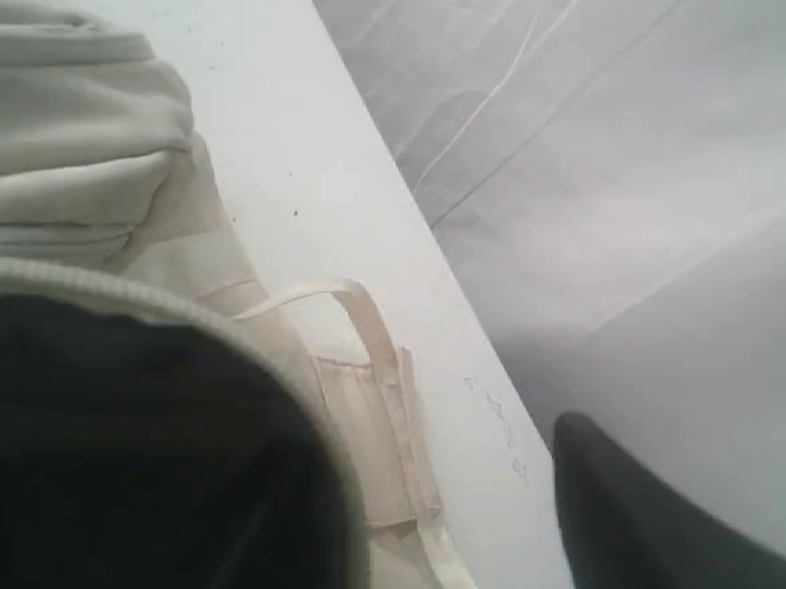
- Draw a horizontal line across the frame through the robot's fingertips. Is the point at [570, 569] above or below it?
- Below.
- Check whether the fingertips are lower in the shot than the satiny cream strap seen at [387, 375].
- Yes.
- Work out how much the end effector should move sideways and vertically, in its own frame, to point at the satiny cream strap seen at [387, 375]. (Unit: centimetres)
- 2.4 centimetres left; 13.3 centimetres down.
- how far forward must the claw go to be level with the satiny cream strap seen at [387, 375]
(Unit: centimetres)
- 29.6 centimetres forward.
